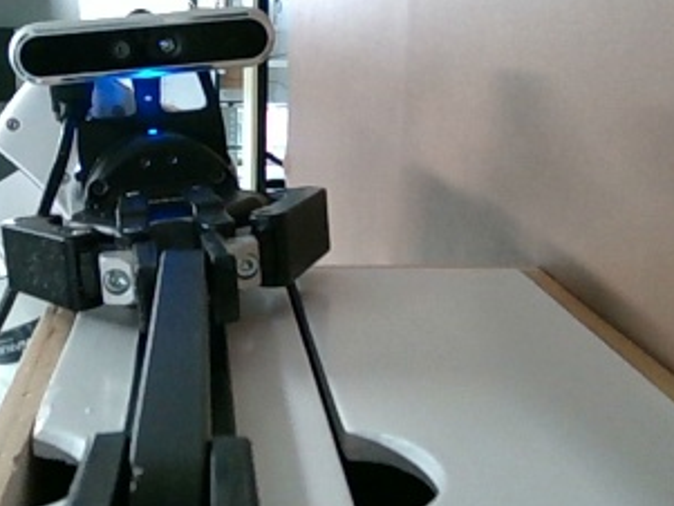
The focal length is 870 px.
Question: what's the real distance the point at x=634, y=422 to the point at x=419, y=90
Answer: ~0.378m

Question: distance camera the point at x=652, y=280
Answer: ~0.306m

Question: Looking at this photo, what's the depth of the point at x=417, y=54?
Answer: ~0.592m

Question: When you look at this photo, can you tell me which of the two, the point at x=634, y=422 or the point at x=518, y=122, is positioned farther away from the camera that took it?
Answer: the point at x=518, y=122

Question: Find the distance between the point at x=625, y=287 and the camera.
Answer: ~0.323m

Question: How far off is the point at x=625, y=287 from the point at x=397, y=211?
Answer: ~0.347m

Question: Between the point at x=417, y=54 and the point at x=518, y=122, what's the distance?
Answer: ~0.192m

Question: Say the depth of the point at x=419, y=90.
Answer: ~0.588m

